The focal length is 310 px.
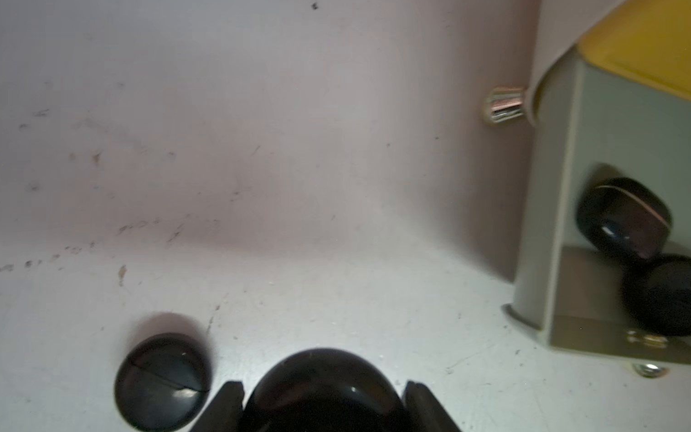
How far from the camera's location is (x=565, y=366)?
23.8cm

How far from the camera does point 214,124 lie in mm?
181

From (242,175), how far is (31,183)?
0.112m

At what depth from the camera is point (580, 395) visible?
0.240 meters

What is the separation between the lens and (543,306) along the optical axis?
0.428ft

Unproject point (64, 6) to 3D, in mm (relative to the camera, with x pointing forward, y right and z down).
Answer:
(164, -157, -109)

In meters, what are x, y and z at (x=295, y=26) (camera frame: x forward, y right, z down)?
(0.196, -0.032, -0.112)

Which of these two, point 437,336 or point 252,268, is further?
point 437,336

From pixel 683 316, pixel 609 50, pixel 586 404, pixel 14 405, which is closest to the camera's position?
pixel 609 50

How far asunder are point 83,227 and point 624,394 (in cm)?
39.6

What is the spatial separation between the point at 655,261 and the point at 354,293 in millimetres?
201

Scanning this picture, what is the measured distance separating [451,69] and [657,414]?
0.996ft

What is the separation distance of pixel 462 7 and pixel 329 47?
0.101 m

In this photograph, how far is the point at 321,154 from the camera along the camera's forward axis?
197 mm

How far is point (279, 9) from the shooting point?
193mm

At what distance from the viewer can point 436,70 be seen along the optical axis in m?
0.219

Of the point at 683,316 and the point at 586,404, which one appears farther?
the point at 586,404

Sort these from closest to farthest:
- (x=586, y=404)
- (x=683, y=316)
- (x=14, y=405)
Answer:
(x=14, y=405)
(x=683, y=316)
(x=586, y=404)

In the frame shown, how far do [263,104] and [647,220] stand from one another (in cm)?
25.3

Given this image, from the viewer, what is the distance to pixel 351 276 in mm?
198

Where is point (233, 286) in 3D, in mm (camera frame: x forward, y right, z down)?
(180, -69, 40)

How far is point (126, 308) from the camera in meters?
0.165

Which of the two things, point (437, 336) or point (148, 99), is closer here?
point (148, 99)
